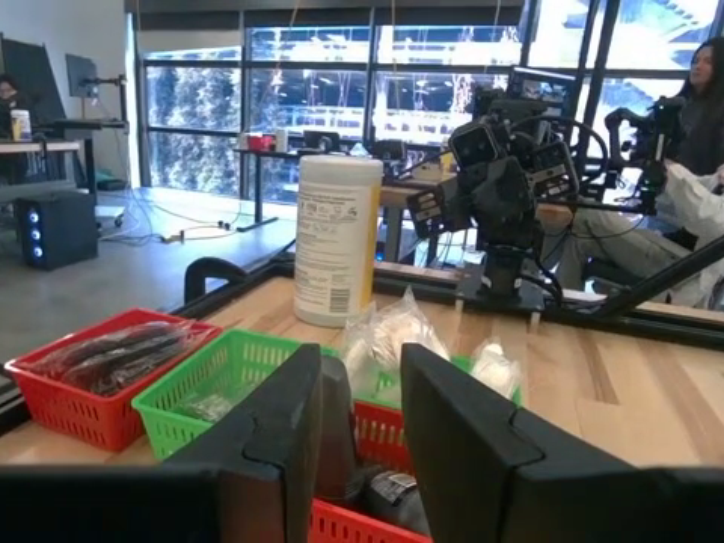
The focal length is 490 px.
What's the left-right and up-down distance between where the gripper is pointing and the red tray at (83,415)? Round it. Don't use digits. left by nineteen centimetres, down by seventeen centimetres
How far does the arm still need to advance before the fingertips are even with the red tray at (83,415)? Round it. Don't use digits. twenty-one centimetres
